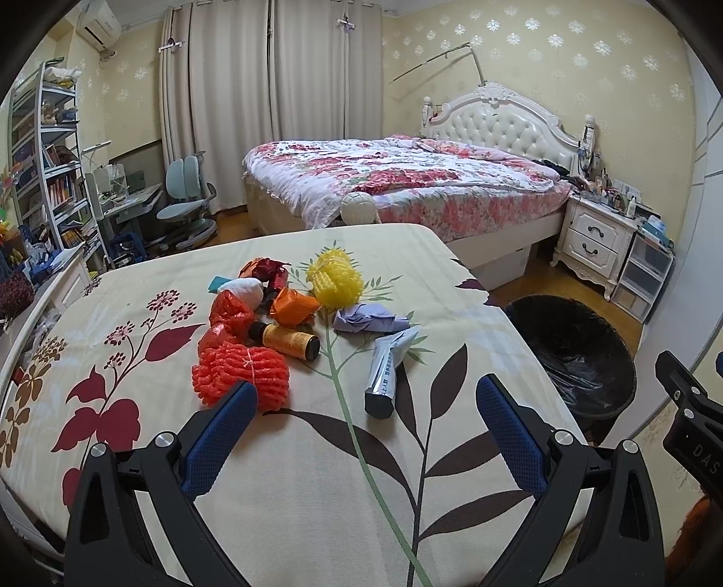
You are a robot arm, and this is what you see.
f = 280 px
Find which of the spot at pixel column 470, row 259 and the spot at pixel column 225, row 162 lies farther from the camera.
the spot at pixel column 225, row 162

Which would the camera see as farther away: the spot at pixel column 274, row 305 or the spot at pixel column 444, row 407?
the spot at pixel column 274, row 305

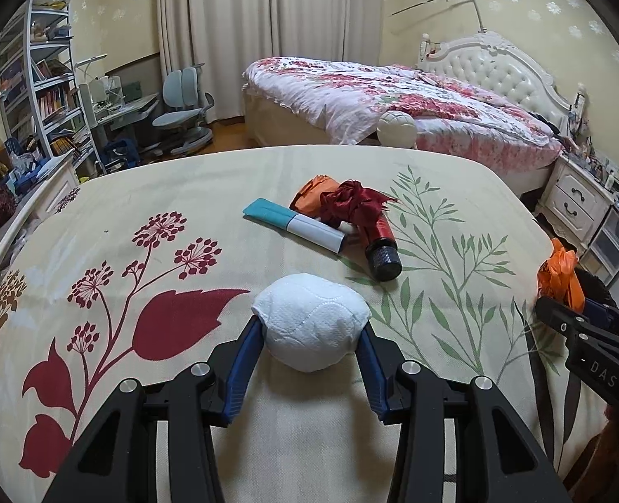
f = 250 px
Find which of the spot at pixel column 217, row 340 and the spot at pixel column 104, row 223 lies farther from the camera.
the spot at pixel column 104, row 223

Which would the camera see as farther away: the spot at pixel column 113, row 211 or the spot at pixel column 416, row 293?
the spot at pixel column 113, row 211

